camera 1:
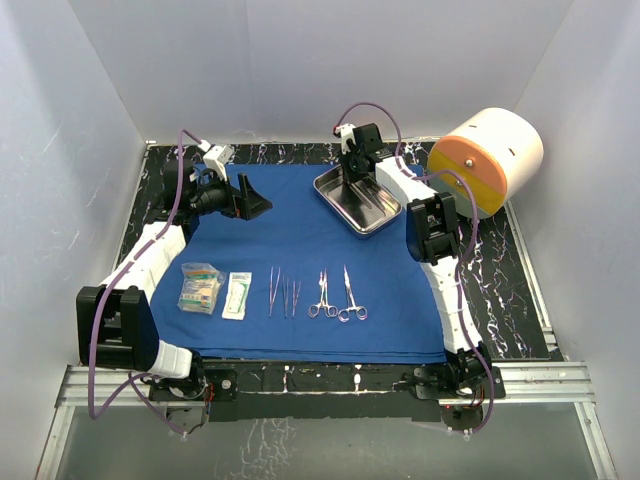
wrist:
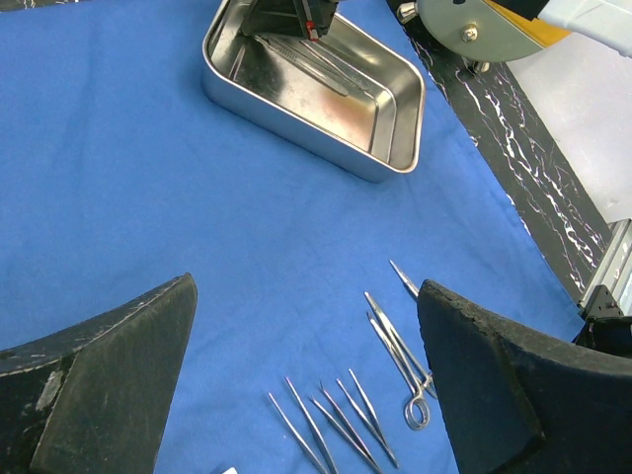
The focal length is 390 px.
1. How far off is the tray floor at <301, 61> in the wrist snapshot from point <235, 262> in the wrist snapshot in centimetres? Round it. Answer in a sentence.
The direct distance between point <235, 262> in the wrist snapshot and the tray floor at <301, 61> in the wrist snapshot works out to 25 centimeters.
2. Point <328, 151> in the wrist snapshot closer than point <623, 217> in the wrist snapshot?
yes
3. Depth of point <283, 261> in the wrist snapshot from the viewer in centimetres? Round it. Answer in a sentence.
Point <283, 261> in the wrist snapshot lies at roughly 36 centimeters from the camera.
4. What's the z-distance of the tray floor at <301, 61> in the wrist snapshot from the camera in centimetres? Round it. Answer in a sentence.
The tray floor at <301, 61> in the wrist snapshot lies at roughly 43 centimeters from the camera.
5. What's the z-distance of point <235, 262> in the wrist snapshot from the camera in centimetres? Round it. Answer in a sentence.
The range from the camera to point <235, 262> in the wrist snapshot is 33 centimeters.
